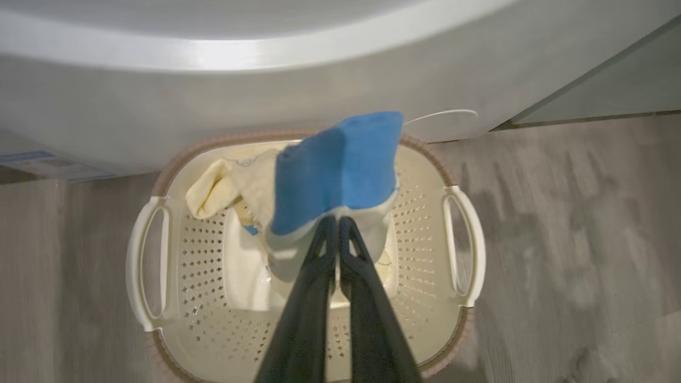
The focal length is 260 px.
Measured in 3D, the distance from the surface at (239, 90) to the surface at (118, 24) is 0.076 meters.
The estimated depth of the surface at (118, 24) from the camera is 0.135 meters.
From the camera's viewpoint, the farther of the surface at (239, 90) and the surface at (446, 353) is the surface at (446, 353).
